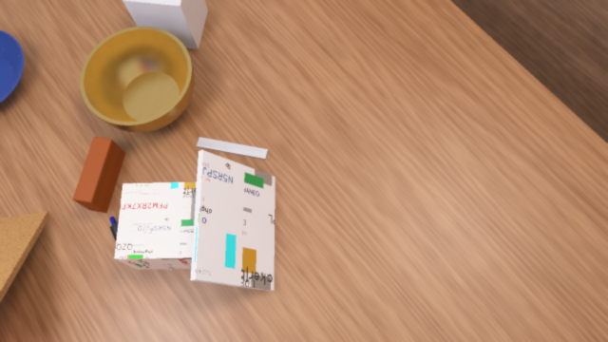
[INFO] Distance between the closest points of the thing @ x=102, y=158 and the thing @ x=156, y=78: 1.4 centimeters
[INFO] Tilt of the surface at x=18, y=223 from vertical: 51 degrees
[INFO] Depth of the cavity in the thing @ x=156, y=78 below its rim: 5.3 centimeters
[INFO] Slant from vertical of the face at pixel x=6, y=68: 89 degrees
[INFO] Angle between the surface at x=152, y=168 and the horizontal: 0 degrees
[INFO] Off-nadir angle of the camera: 20 degrees
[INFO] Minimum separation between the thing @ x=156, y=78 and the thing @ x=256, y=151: 3.4 centimeters
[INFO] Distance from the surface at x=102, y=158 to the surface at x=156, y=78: 13.0 centimeters
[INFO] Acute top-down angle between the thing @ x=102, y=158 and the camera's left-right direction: 80 degrees
